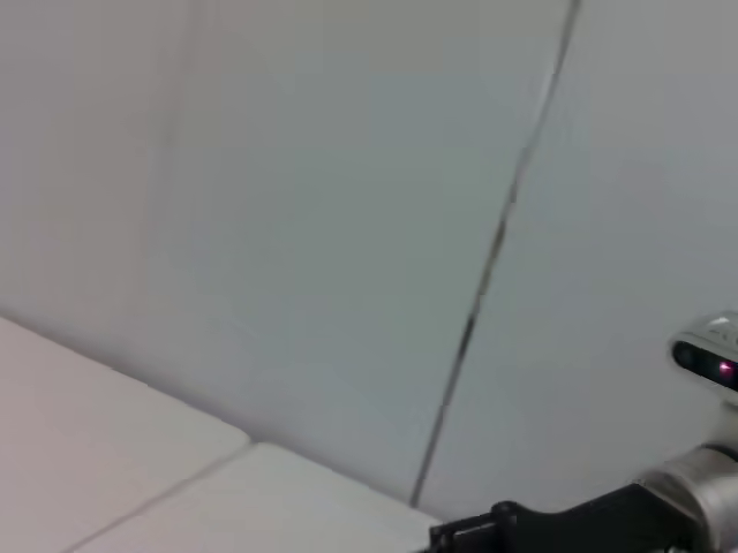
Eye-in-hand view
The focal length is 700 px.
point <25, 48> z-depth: 80 centimeters
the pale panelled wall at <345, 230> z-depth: 71 centimeters
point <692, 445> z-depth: 62 centimeters
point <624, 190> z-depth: 62 centimeters
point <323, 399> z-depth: 73 centimeters
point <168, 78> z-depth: 75 centimeters
